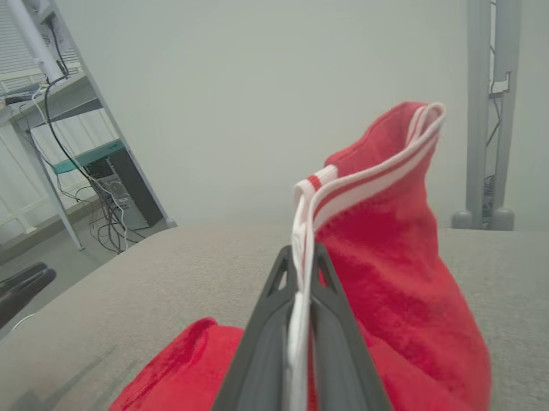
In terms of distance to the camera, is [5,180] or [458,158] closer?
[458,158]

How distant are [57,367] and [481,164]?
76.3cm

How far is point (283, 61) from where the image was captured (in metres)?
0.641

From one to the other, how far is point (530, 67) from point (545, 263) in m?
0.380

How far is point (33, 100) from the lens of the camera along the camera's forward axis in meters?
1.107

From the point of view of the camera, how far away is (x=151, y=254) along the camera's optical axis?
0.584 m

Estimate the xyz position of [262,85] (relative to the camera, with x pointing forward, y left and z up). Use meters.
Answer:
(0.691, 0.027, 0.284)

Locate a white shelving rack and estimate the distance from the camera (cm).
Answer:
(19, 103), 117.2 cm

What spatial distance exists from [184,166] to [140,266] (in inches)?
18.55

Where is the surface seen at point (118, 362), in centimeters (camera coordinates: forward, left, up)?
(31.3, 17.5, -17.6)

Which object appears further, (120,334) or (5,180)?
(5,180)

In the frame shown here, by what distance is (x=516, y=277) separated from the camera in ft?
0.793

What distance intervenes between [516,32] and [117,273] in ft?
2.686

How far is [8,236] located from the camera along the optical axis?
85.91 inches

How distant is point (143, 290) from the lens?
450 mm

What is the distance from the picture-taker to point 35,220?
2.333 meters

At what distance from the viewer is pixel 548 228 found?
51.7 cm

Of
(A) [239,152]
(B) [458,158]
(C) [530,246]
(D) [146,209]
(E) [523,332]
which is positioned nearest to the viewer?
(E) [523,332]
